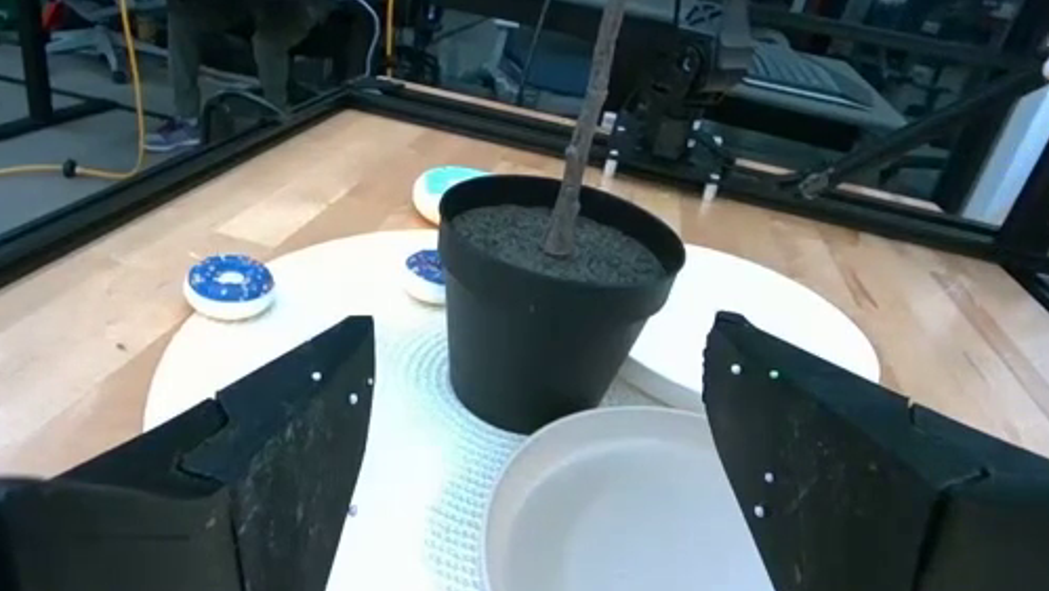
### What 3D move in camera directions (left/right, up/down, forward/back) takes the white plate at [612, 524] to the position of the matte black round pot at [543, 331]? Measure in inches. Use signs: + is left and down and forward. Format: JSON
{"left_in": 1.2, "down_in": -3.3, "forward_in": 0.3}

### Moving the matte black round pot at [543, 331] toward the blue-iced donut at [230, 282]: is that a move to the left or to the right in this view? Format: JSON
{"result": "left"}

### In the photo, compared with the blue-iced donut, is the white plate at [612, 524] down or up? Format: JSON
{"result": "down"}

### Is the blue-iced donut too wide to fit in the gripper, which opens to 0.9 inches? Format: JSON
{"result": true}

